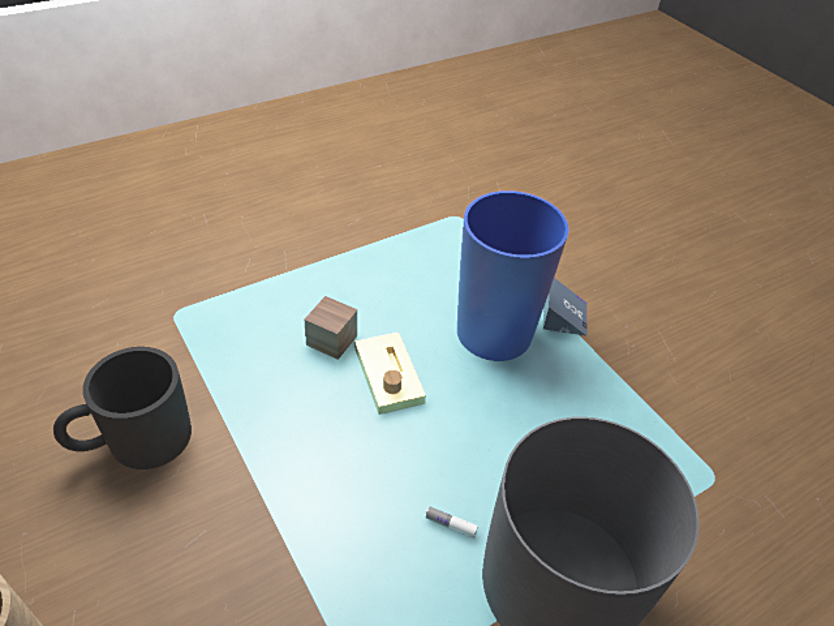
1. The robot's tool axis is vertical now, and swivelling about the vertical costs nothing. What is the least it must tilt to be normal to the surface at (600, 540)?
0 deg.
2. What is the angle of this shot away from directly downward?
44 deg.
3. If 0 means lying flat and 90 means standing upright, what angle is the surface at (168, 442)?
88 deg.
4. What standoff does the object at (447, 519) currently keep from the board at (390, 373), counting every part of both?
109mm.
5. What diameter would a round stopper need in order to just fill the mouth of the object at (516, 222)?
91mm.
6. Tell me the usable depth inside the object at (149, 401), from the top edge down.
73mm.
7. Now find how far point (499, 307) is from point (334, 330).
163mm.
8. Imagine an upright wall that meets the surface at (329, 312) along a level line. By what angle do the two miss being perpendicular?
0 deg.
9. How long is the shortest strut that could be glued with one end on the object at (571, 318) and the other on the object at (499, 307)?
11mm.
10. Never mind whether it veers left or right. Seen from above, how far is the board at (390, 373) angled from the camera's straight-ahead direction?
22 deg.
